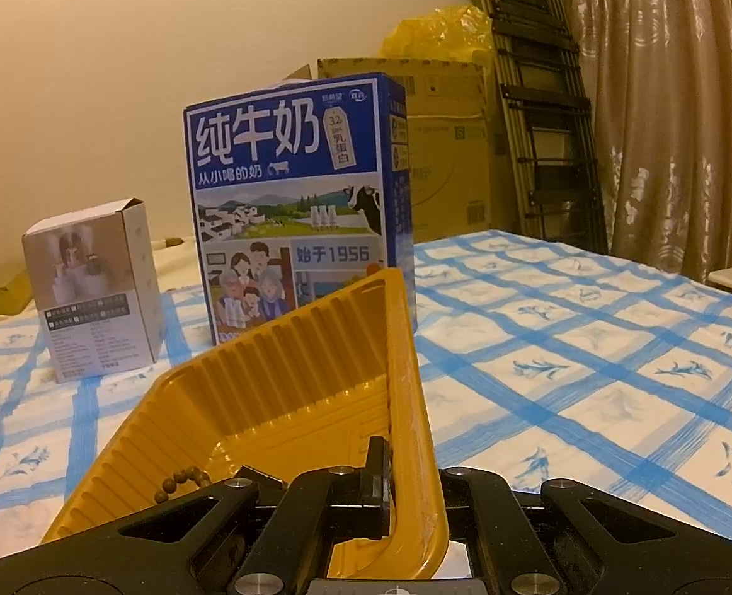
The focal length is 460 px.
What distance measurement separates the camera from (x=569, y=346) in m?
0.457

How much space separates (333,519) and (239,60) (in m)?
1.399

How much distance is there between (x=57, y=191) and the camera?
3.532 feet

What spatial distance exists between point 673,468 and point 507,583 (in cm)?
28.6

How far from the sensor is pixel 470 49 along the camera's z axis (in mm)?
1199

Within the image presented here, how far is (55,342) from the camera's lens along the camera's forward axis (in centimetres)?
46.2

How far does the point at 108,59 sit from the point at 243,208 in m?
1.016

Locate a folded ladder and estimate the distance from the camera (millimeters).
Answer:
[536,88], 1484 millimeters

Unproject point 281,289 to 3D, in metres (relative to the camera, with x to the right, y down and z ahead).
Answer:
(-0.088, -0.009, 0.487)

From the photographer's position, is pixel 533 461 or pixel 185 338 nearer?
pixel 533 461

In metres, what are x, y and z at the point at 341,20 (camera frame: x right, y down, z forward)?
(-0.091, -0.878, 1.307)

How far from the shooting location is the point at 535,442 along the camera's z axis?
30.9cm

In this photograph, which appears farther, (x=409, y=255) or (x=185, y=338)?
(x=185, y=338)

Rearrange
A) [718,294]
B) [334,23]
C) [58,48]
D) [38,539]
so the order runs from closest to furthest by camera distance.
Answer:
1. [38,539]
2. [718,294]
3. [58,48]
4. [334,23]

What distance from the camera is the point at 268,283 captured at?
1.602ft

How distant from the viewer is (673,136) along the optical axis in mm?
1312

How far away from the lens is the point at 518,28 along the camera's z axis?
4.708 ft

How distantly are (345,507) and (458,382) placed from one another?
1.102ft
